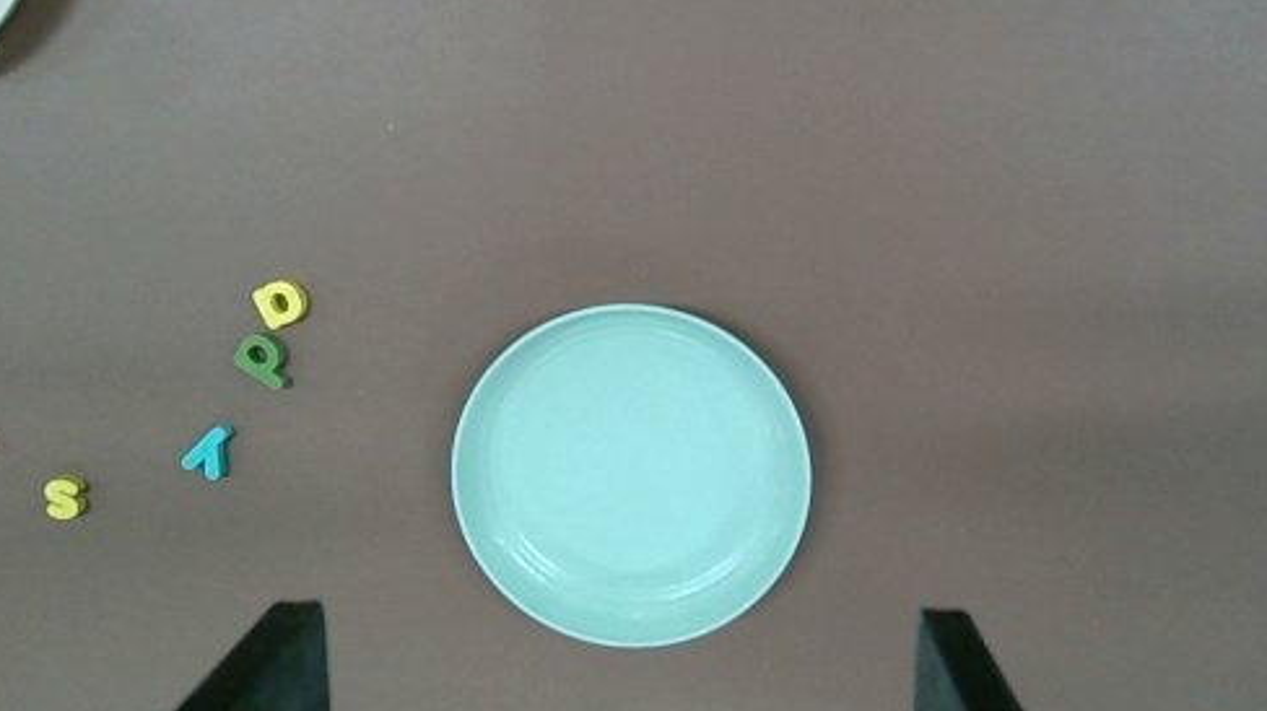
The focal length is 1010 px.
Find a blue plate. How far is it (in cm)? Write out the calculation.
Position in the image: (629, 445)
Endpoints: (453, 474), (808, 474)
Apparent size = 808 - 453 = 355 px
True size: about 19.8 cm
Distance = focal length * true size / apparent size = 1010 * 19.8 / 355 = 56.3 cm
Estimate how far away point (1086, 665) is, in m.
0.58
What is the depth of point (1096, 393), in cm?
55.8
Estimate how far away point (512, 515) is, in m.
0.58
